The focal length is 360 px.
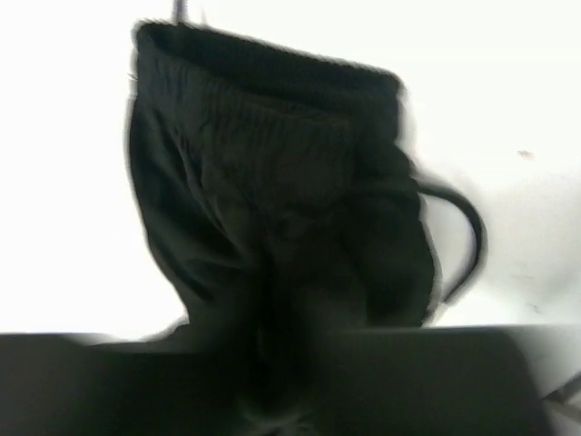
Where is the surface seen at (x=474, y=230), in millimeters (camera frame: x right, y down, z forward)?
(84, 4, 164)

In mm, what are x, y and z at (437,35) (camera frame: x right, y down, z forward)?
(53, -68, 130)

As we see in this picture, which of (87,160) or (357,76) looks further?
(87,160)

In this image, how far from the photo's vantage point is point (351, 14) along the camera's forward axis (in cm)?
13.8

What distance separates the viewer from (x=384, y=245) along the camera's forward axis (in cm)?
16.0

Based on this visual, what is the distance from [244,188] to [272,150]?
0.020 metres

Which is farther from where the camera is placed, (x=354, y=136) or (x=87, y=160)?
(x=87, y=160)

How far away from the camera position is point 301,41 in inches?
6.01

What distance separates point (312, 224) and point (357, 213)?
0.070 ft

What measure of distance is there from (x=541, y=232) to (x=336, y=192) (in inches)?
3.55

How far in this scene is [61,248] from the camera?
400 millimetres

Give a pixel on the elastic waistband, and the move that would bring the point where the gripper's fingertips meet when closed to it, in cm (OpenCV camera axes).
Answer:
(272,73), offset (-0.3, -8.2, 0.2)

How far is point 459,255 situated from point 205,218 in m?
0.126

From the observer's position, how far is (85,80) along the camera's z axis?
22.9cm

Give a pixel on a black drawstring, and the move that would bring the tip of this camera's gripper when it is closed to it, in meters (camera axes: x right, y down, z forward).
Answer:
[479, 236], offset (0.092, -0.012, 0.015)

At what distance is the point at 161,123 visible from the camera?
0.169 meters

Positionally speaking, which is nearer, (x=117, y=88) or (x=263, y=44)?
(x=263, y=44)

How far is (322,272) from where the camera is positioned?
0.148m

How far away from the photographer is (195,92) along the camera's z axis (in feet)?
0.497
